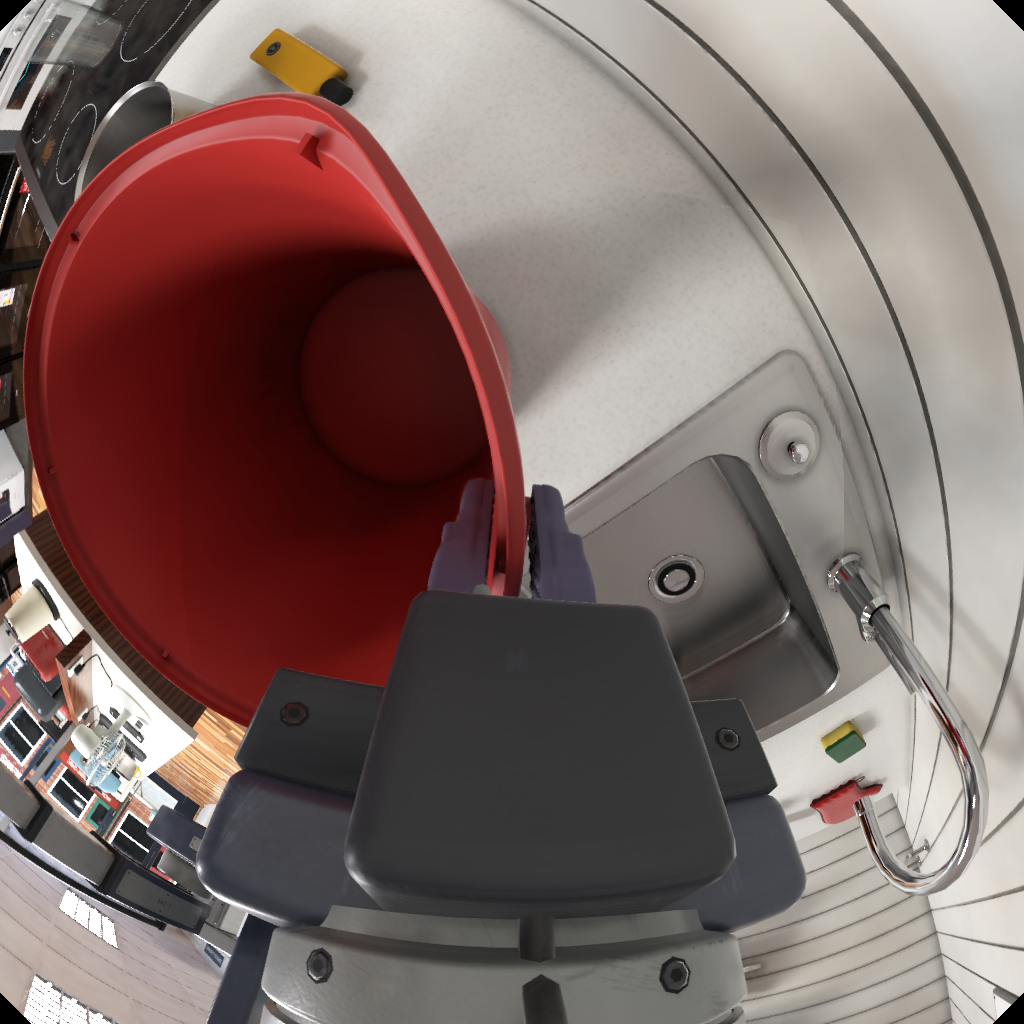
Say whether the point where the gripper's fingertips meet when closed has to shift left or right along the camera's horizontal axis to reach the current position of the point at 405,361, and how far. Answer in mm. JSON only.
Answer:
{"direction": "left", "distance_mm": 92}

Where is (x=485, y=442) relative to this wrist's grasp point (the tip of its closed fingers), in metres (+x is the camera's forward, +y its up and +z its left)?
(0.201, 0.057, 0.023)

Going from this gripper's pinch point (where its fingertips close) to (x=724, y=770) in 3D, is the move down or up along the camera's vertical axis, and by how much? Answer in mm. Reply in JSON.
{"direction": "down", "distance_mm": 43}

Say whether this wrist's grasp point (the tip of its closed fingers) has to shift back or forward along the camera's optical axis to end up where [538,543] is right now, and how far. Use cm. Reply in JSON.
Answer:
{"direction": "back", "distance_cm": 4.3}

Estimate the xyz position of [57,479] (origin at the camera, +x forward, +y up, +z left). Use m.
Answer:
(0.144, 0.019, 0.266)

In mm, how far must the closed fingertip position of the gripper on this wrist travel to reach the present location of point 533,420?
206

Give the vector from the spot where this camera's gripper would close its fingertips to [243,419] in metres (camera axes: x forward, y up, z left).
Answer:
(0.129, 0.073, 0.223)

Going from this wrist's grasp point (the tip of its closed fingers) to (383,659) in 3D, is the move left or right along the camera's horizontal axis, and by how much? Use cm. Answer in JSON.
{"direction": "left", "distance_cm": 6.9}

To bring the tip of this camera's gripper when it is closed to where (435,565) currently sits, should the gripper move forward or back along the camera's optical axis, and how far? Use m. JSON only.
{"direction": "back", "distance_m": 0.060}

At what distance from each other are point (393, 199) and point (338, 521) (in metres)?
0.303

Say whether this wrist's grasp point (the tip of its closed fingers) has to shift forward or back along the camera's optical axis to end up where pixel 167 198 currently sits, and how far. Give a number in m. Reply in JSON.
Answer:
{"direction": "back", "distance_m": 0.070}

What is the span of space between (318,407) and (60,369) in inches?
10.05

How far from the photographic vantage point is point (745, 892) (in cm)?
3.1

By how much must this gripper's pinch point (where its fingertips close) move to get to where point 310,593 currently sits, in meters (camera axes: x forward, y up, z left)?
(0.103, -0.062, 0.142)

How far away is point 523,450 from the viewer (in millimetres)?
373

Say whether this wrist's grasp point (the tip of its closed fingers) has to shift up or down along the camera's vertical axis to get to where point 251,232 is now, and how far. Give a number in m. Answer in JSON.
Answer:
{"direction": "up", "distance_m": 0.149}

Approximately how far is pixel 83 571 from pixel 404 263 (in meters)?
0.320

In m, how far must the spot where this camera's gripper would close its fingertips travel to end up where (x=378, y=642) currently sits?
0.124

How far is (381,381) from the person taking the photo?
354 millimetres

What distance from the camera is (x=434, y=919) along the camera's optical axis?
26 millimetres
